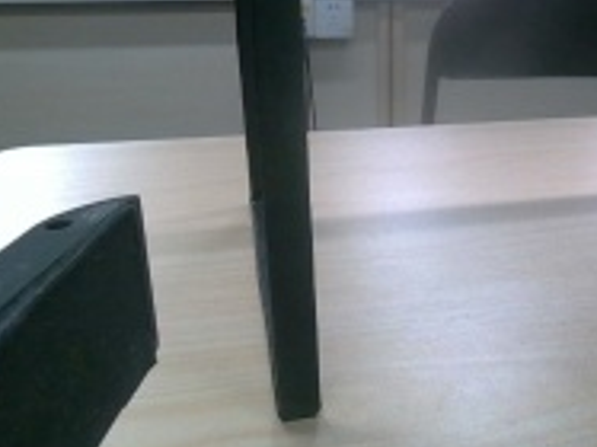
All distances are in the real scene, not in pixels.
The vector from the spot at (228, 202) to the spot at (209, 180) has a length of 0.050 m.
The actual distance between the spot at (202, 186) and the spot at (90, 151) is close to 0.133 m.
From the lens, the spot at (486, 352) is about 0.245 m away.
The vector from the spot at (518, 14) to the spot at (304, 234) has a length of 0.818 m.
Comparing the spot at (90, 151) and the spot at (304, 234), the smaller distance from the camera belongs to the spot at (304, 234).
